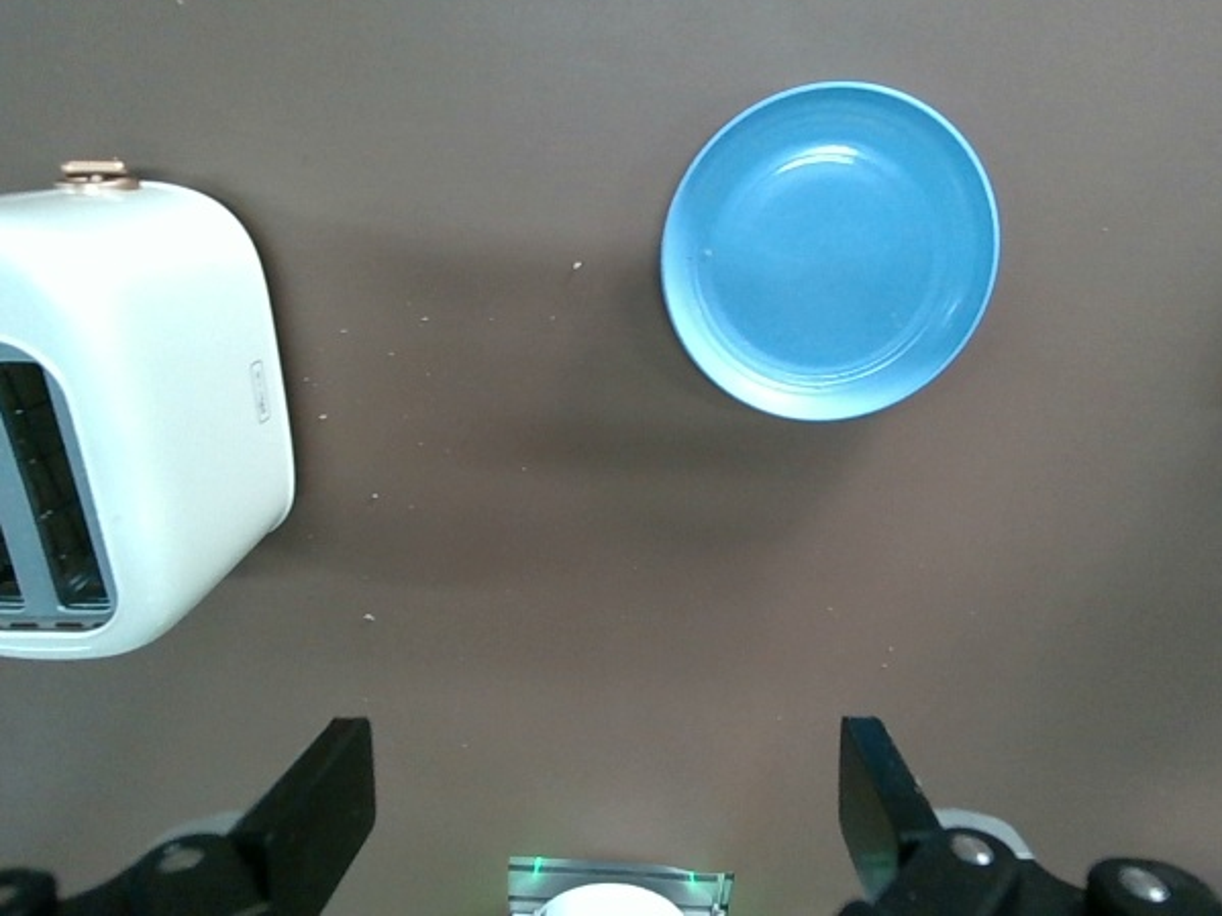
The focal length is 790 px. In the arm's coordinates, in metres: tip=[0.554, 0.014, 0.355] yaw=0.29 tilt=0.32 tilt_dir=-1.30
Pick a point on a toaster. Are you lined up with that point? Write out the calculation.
Toaster: pixel (147, 458)
Where the gripper would land: (645, 305)
Error right in the picture ≈ -0.234 m
Error up in the picture ≈ -0.031 m
Picture right, in the arm's axes = (cos(yaw), sin(yaw)) = (cos(0.29), sin(0.29)) = (0.958, 0.286)
Picture up, in the arm's axes = (-sin(yaw), cos(yaw)) = (-0.286, 0.958)
Move = error right × picture right + error up × picture up = -0.234 × (0.958, 0.286) + (-0.031) × (-0.286, 0.958) = (-0.215, -0.097) m
Goal = tip + move = (0.554, 0.014) + (-0.215, -0.097) = (0.339, -0.083) m
Length of the move = √((-0.215)² + (-0.097)²) = 0.236 m
Lined up (within 0.02 m)? 0.236 ≥ 0.02, so no
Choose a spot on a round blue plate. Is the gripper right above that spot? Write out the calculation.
Round blue plate: pixel (831, 233)
Where the gripper would land: (645, 305)
Error right in the picture ≈ 0.114 m
Error up in the picture ≈ 0.043 m
Picture right, in the arm's axes = (cos(yaw), sin(yaw)) = (cos(0.29), sin(0.29)) = (0.958, 0.286)
Picture up, in the arm's axes = (-sin(yaw), cos(yaw)) = (-0.286, 0.958)
Move = error right × picture right + error up × picture up = 0.114 × (0.958, 0.286) + 0.043 × (-0.286, 0.958) = (0.097, 0.074) m
Goal = tip + move = (0.554, 0.014) + (0.097, 0.074) = (0.651, 0.088) m
Length of the move = √(0.097² + 0.074²) = 0.122 m
Lined up (within 0.02 m)? 0.122 ≥ 0.02, so no
